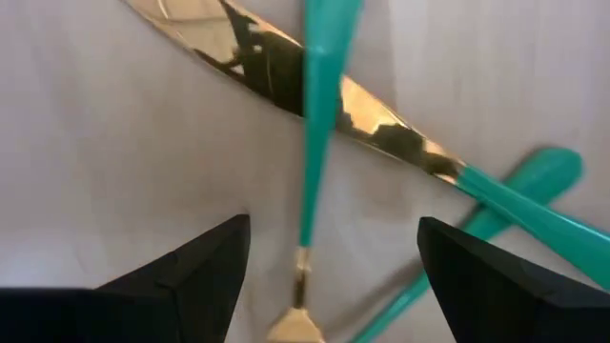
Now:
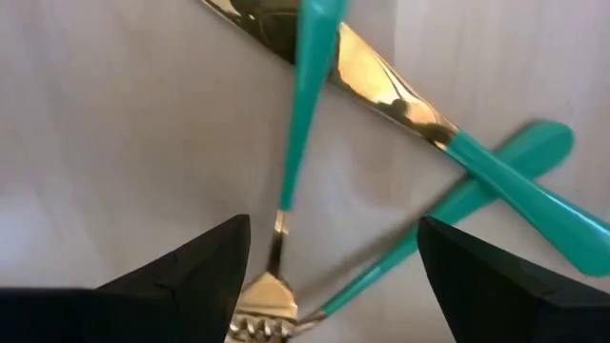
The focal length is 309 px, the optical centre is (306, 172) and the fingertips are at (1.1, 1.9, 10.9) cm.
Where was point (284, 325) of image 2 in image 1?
out of view
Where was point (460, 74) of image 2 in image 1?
[461, 112]
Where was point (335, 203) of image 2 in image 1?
[354, 240]
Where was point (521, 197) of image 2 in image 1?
[533, 220]
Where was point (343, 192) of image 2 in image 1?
[360, 230]
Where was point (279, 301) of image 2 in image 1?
[308, 338]
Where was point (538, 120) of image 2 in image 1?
[543, 146]
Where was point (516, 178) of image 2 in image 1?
[525, 202]
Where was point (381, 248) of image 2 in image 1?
[403, 280]
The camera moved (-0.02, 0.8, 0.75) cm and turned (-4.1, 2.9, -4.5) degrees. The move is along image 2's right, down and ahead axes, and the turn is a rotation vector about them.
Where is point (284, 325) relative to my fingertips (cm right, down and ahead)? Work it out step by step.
In image 1: out of view, so can't triangulate
Depth ≈ 13.2 cm
Right of the camera = (x - centre x) · depth / focal length = (284 - 306) · 13.2 / 309 = -0.9 cm
Down from the camera = (y - centre y) · depth / focal length = (325 - 172) · 13.2 / 309 = 6.5 cm
From the fingertips = (right, down, depth) - fingertips = (-0.9, 6.5, 13.2) - (1.1, 1.9, 10.9) = (-2.0, 4.6, 2.3) cm
Between the fingers? no
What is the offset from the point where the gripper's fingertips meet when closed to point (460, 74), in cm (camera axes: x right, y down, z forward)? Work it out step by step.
In image 1: (461, 112)
Lens distortion: small
Without the rotation = (461, 112) rotated by (4.1, -2.9, 4.5) degrees = (449, 102)
Disparity in y = 102 - 74 = 28 px
Pixels from centre = 102 - 172 = -70 px
Depth = (focal length · move down - pixels from centre · move ahead) / disparity = (309 · 0.8 - (-70) · 0.75) / 28 = (247.2 - (-52.5)) / 28 = 299.7 / 28 = 10.7 cm
Right of the camera = (x - centre x) · depth / focal length = (460 - 306) · 10.7 / 309 = 5.3 cm
Down from the camera = (y - centre y) · depth / focal length = (74 - 172) · 10.7 / 309 = -3.4 cm
From the fingertips = (right, down, depth) - fingertips = (5.3, -3.4, 10.7) - (1.1, 1.9, 10.9) = (4.2, -5.3, -0.2) cm
Between the fingers? no
